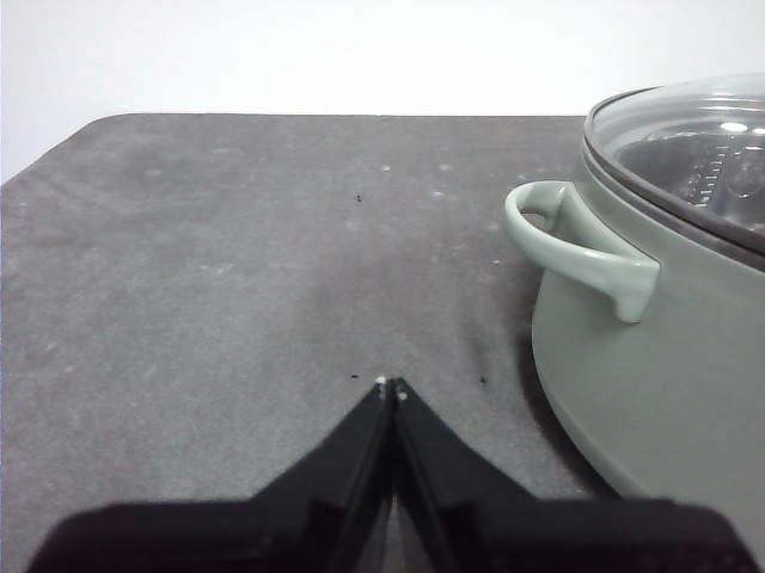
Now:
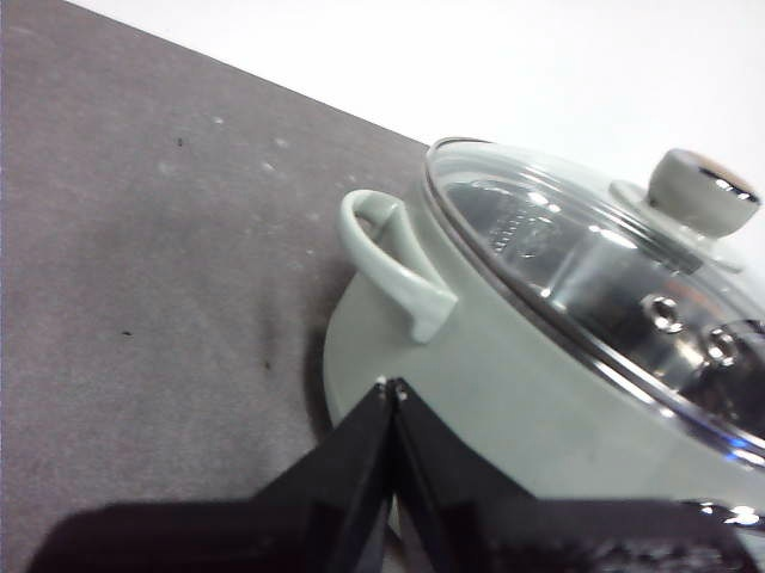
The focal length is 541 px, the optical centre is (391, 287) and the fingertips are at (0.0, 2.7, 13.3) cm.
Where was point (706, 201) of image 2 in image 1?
out of view
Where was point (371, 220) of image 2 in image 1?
[541, 211]
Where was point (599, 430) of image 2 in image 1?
out of view
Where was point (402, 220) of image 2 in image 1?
[574, 201]
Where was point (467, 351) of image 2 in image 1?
[689, 319]
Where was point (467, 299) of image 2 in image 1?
[673, 263]
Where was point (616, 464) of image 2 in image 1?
out of view
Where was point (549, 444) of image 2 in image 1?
out of view
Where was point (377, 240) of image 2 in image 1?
[554, 230]
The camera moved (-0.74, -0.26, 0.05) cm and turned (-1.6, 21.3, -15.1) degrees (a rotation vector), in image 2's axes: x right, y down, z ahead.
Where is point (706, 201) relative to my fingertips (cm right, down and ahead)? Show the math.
In image 1: out of view, so can't triangulate
Depth ≈ 23.7 cm
Right of the camera = (x − centre x) × depth ÷ focal length = (706 − 391) × 23.7 ÷ 541 = 13.8 cm
Down from the camera = (y − centre y) × depth ÷ focal length = (201 − 287) × 23.7 ÷ 541 = -3.8 cm
From the fingertips = (right, down, depth) − fingertips = (13.8, -3.8, 23.7) − (0.0, 2.7, 13.3) = (13.8, -6.5, 10.4) cm
Between the fingers? no
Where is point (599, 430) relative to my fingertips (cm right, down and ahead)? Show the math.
In image 1: out of view, so can't triangulate
Depth ≈ 17.7 cm
Right of the camera = (x − centre x) × depth ÷ focal length = (599 − 391) × 17.7 ÷ 541 = 6.8 cm
Down from the camera = (y − centre y) × depth ÷ focal length = (430 − 287) × 17.7 ÷ 541 = 4.7 cm
From the fingertips = (right, down, depth) − fingertips = (6.8, 4.7, 17.7) − (0.0, 2.7, 13.3) = (6.8, 2.0, 4.4) cm
Between the fingers? no
